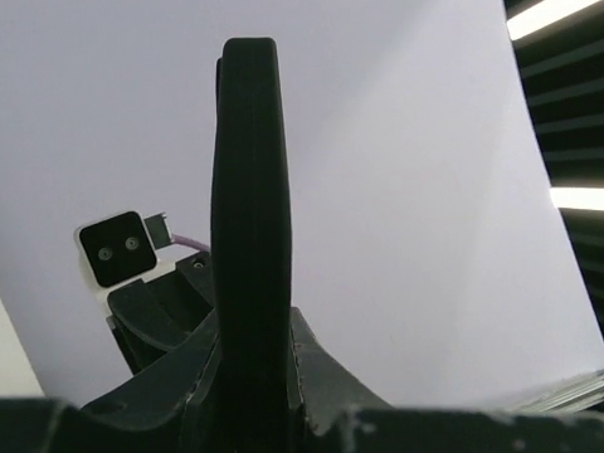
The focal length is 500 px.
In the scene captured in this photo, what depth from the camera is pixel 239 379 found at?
0.09 metres

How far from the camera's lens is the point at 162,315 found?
26.3 centimetres

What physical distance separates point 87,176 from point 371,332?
21.11 inches

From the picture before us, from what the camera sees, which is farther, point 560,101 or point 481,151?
point 560,101

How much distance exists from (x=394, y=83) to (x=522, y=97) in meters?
0.24

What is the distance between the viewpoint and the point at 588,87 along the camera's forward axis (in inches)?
100.54

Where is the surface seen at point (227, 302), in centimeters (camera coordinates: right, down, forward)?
(-1.2, 1.2, 7.9)

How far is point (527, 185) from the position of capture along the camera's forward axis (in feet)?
2.98

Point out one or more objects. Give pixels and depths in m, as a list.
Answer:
- phone (251, 263): 0.076 m

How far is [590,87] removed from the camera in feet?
8.32

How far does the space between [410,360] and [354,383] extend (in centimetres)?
84.6

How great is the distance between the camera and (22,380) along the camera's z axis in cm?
65.8

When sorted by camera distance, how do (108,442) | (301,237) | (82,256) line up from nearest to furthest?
(108,442) < (82,256) < (301,237)

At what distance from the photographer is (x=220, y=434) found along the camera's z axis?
0.297 ft

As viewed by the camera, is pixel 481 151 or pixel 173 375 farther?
pixel 481 151

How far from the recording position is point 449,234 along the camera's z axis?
2.900ft

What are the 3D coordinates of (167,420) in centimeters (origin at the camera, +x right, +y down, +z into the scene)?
(-1.7, 2.4, 6.0)

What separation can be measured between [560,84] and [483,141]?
2194 mm
